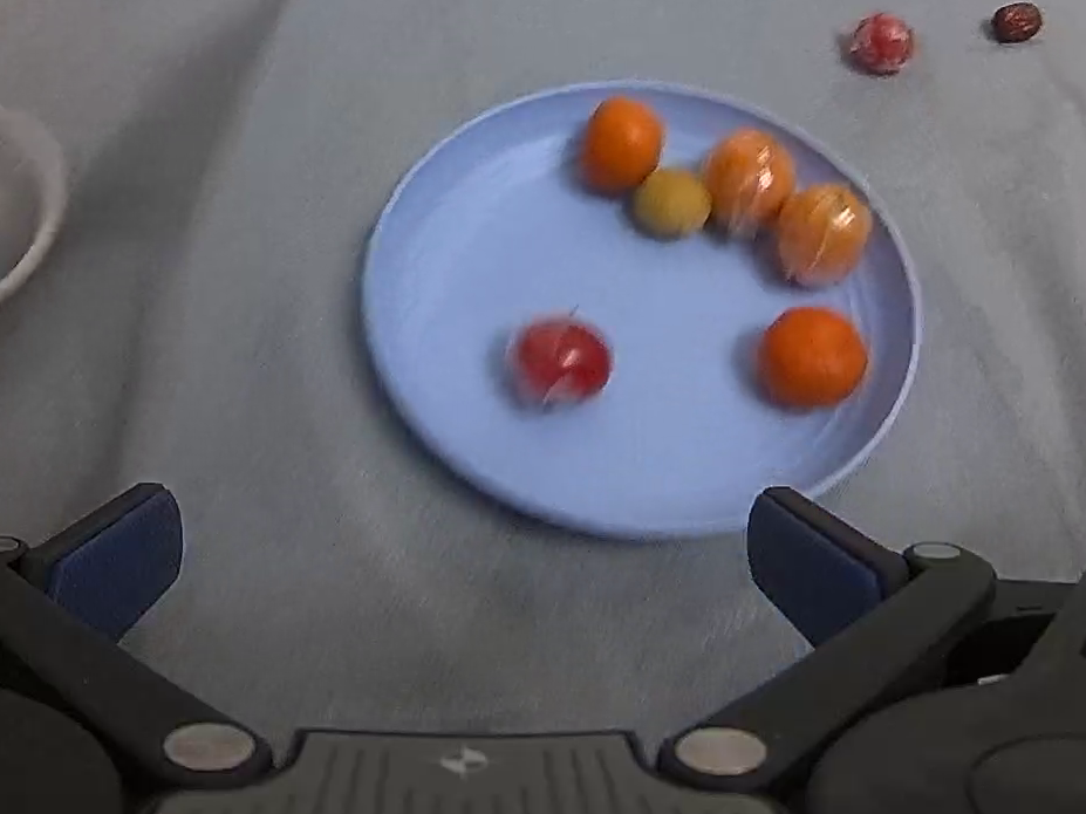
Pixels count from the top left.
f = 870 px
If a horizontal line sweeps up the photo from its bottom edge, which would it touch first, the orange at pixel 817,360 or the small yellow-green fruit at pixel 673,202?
the orange

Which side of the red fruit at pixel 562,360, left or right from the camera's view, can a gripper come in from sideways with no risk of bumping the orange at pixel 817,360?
left

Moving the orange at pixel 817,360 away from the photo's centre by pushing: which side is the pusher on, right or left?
left

